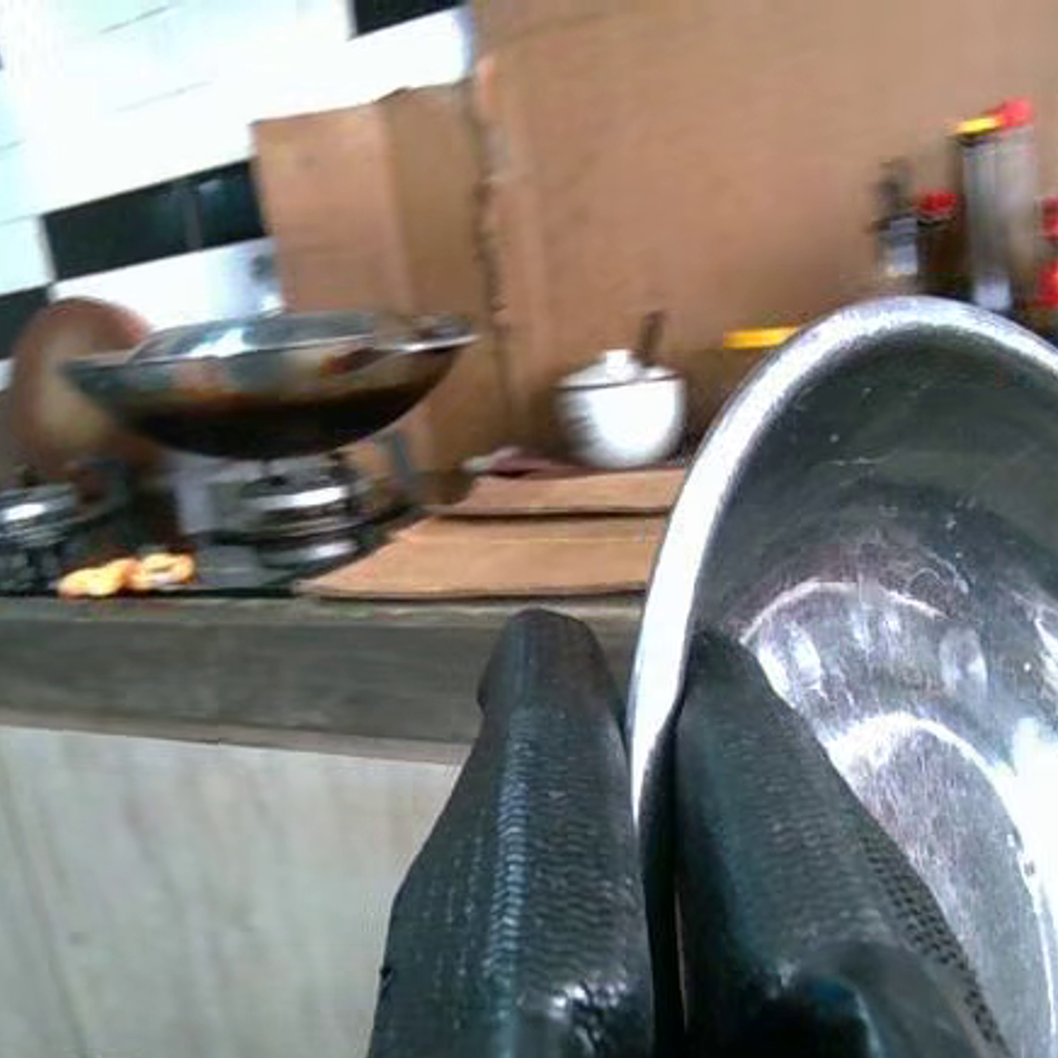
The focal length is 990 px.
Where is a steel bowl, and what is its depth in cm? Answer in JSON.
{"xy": [299, 357], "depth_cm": 74.9}
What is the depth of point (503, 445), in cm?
111.5
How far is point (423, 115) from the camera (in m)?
1.037
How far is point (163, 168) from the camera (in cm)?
121.8
